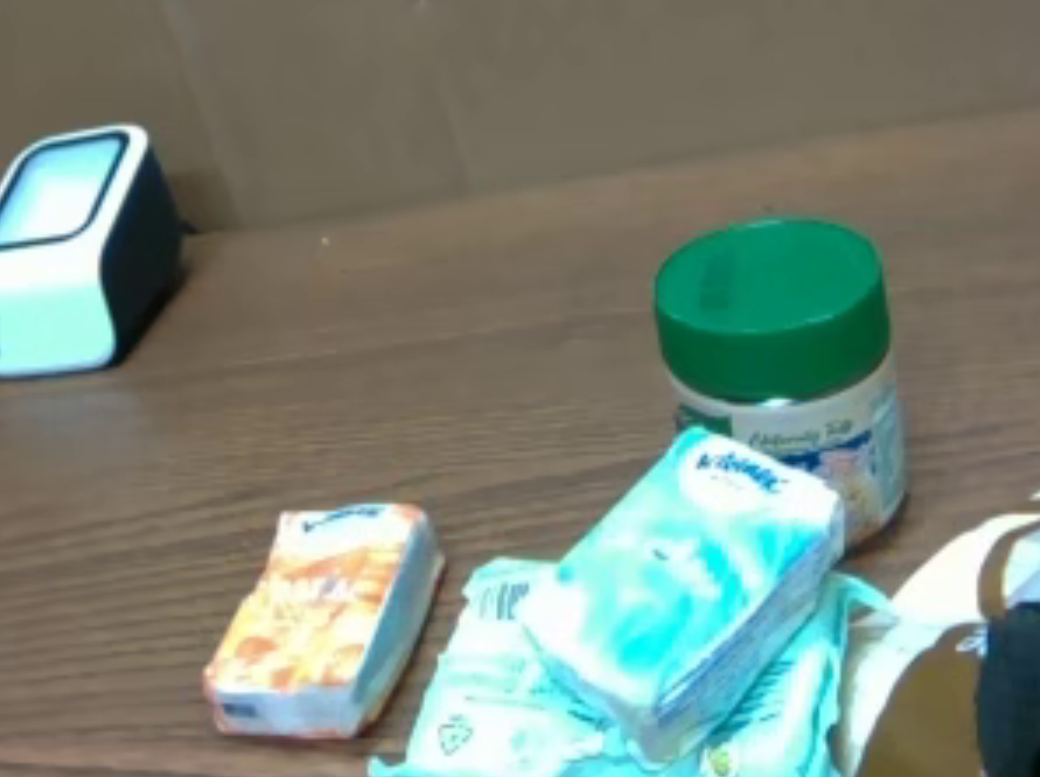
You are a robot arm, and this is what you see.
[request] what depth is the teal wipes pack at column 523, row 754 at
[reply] Around 28.0 cm
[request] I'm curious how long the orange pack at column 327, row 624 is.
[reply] Around 7.6 cm
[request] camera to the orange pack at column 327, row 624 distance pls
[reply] Around 33.2 cm
